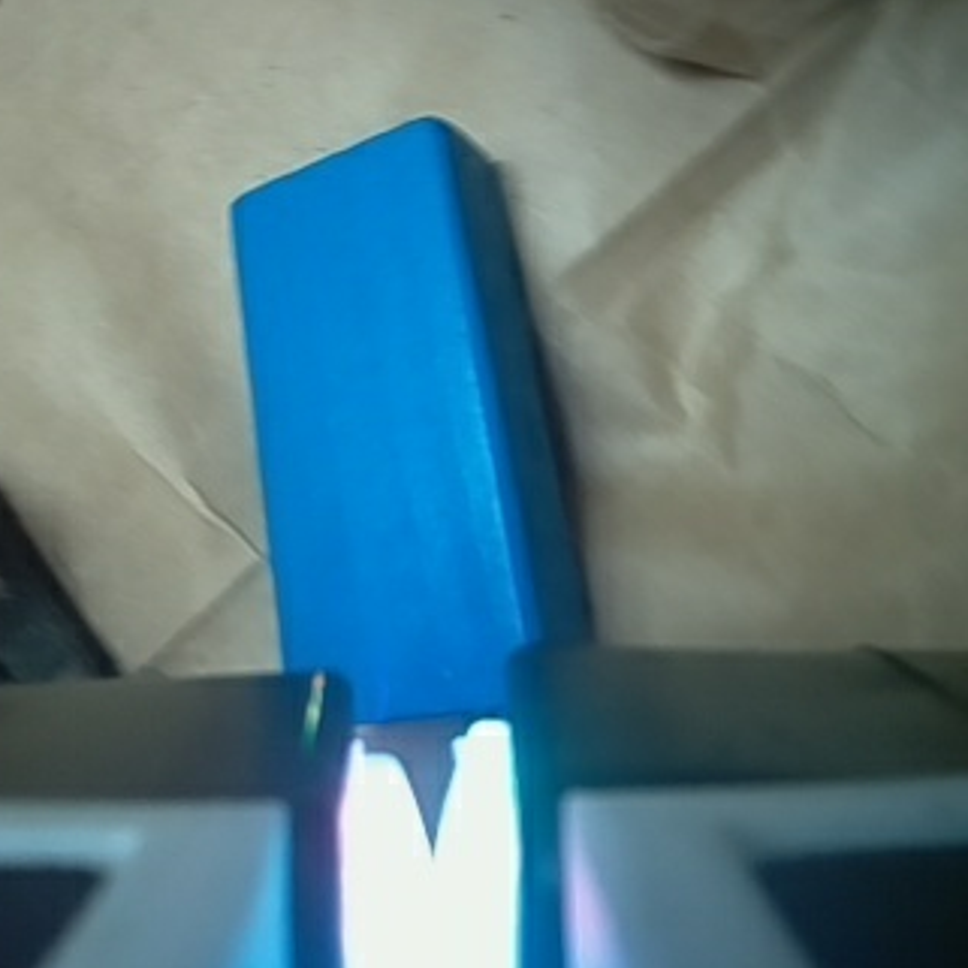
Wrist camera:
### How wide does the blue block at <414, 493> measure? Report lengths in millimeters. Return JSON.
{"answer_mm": 32}

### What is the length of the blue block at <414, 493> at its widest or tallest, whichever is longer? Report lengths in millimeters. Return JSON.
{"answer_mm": 62}

